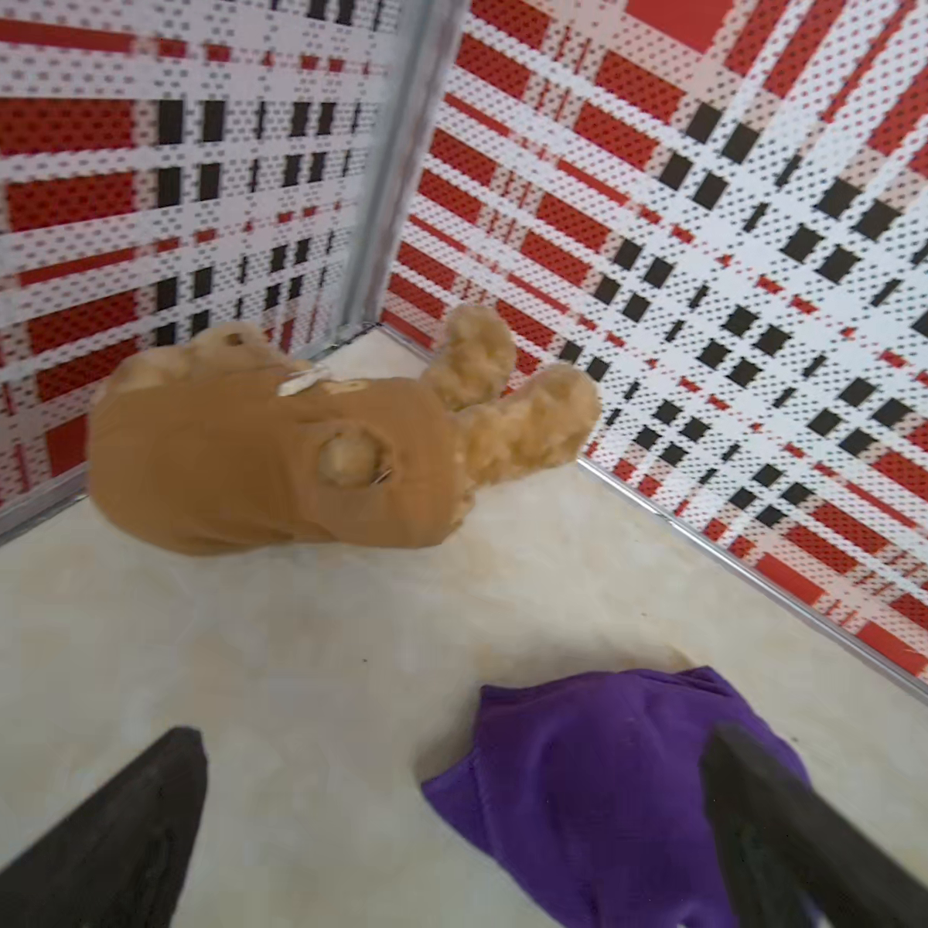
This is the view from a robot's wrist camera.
the brown plush toy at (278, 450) left/right of gripper: Left.
Euclidean distance to the cloth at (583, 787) from fingertips: 19.6 centimeters.
the brown plush toy approach depth from the jaw tips: 17.6 centimeters.
